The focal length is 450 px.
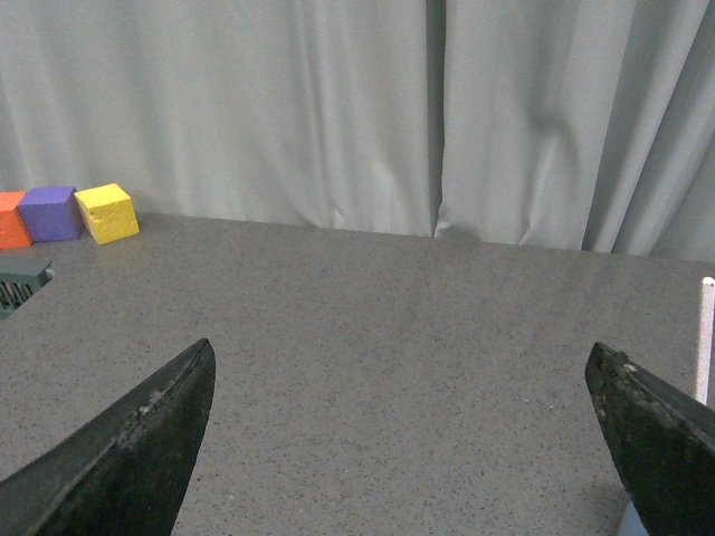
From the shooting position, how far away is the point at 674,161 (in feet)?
1.965

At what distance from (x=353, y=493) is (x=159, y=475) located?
12.08 inches

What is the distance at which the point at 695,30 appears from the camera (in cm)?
50.7

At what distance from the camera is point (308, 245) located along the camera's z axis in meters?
0.671

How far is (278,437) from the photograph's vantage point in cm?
38.7

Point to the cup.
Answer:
(634, 520)

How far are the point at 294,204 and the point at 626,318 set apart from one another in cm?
48.1

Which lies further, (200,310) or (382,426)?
(200,310)

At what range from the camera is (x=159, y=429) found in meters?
0.074

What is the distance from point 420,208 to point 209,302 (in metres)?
0.329

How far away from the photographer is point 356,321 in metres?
0.523

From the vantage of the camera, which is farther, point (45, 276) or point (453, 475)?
point (45, 276)

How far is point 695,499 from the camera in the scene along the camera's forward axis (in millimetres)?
70

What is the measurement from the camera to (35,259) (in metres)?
0.585

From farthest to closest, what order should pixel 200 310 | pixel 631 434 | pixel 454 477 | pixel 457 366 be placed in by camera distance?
1. pixel 200 310
2. pixel 457 366
3. pixel 454 477
4. pixel 631 434

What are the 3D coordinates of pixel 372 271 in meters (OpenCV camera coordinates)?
(0.021, -0.004, 0.618)

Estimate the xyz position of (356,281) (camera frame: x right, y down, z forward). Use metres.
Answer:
(0.000, 0.010, 0.594)

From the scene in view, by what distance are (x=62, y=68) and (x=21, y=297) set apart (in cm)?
30.8
